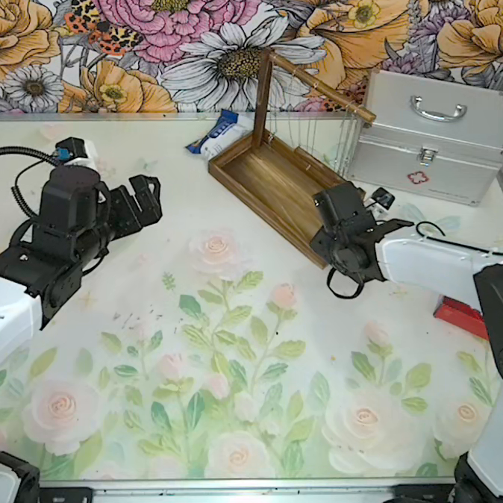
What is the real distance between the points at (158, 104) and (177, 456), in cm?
72.0
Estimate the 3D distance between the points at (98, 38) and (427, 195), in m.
0.711
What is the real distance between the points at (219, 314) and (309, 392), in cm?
18.7
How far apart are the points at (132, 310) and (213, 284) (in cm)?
14.5
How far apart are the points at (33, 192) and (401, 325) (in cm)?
71.6
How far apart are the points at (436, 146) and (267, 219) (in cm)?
32.8
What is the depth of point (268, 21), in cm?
109.8
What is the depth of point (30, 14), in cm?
108.7
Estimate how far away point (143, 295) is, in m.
0.974
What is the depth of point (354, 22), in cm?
109.7
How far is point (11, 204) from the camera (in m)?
0.728
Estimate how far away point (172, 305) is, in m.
0.958
